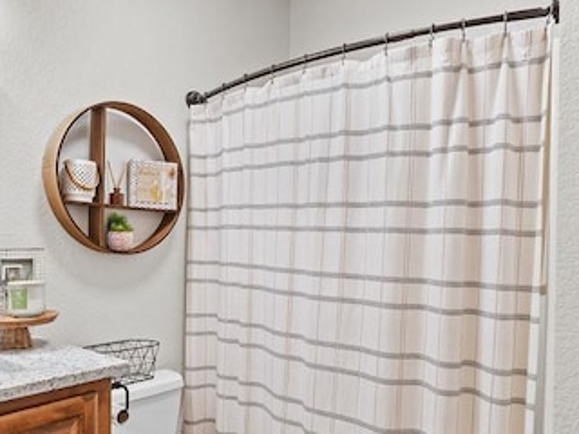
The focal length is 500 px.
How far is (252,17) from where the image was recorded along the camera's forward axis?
2.65 meters

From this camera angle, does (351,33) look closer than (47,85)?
No

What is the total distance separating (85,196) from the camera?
182 centimetres

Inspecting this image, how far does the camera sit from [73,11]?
6.21 feet

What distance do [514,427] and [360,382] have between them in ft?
1.56

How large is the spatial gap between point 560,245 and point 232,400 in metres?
1.50

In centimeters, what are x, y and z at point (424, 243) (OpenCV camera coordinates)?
(42, 9, 164)

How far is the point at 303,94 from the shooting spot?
1955 mm

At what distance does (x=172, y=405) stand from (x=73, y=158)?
1.03 meters

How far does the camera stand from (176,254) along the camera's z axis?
226 cm

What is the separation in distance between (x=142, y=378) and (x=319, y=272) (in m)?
0.81

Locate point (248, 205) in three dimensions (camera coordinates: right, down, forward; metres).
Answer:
(-0.18, -0.04, 2.10)

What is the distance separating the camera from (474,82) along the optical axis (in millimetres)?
1592

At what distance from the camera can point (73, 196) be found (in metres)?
1.78

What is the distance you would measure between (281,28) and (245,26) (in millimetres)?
300

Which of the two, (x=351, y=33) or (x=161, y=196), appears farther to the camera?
(x=351, y=33)

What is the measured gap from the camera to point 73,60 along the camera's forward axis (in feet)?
6.17

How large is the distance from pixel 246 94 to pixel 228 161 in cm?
29

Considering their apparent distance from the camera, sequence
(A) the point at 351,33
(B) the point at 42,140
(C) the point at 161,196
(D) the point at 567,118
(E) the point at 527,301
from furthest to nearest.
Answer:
1. (A) the point at 351,33
2. (C) the point at 161,196
3. (B) the point at 42,140
4. (E) the point at 527,301
5. (D) the point at 567,118

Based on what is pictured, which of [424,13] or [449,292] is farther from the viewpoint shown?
[424,13]

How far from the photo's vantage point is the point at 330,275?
6.01 feet

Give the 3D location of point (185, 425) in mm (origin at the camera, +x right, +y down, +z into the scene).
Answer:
(-487, 971, 2235)

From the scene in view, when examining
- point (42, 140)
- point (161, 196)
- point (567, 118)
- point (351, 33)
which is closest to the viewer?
point (567, 118)
